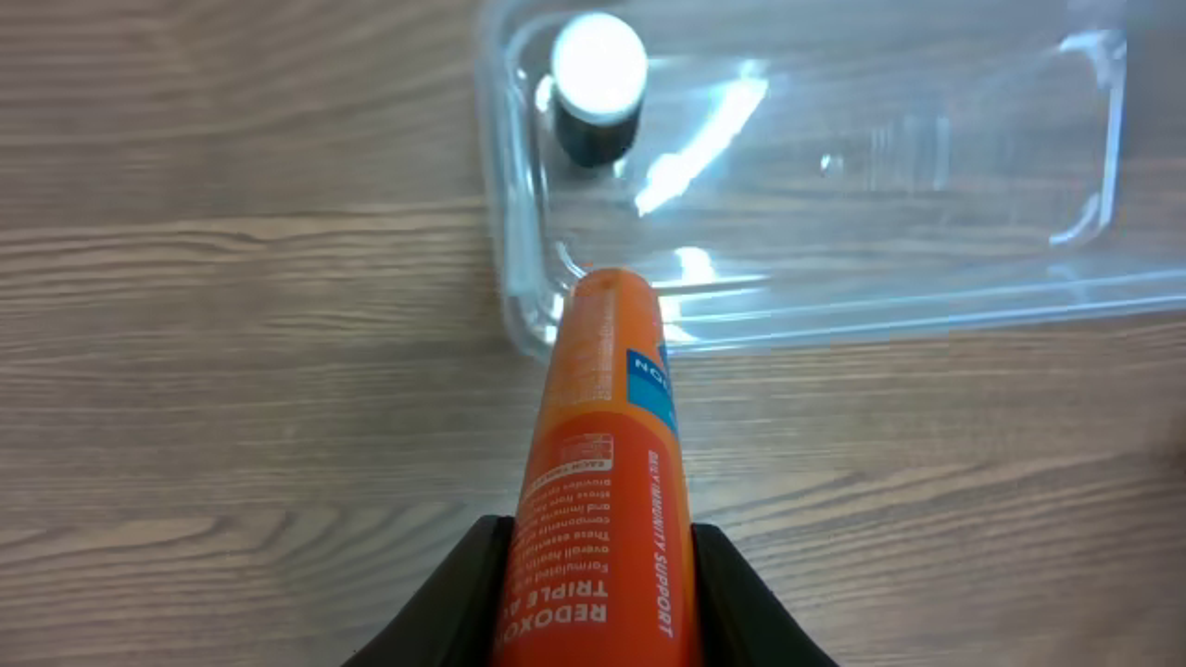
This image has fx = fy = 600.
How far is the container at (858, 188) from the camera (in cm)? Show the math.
True span: about 32.4 cm
Edges: (487, 178), (1115, 169)
Apparent span = sqrt((1115 - 487)^2 + (178 - 169)^2) = 628 px
Depth = focal length * true span / apparent span = 600 * 32.4 / 628 = 31.0 cm
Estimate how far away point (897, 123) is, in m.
0.301
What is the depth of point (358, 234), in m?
0.303
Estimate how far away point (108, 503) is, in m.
0.327
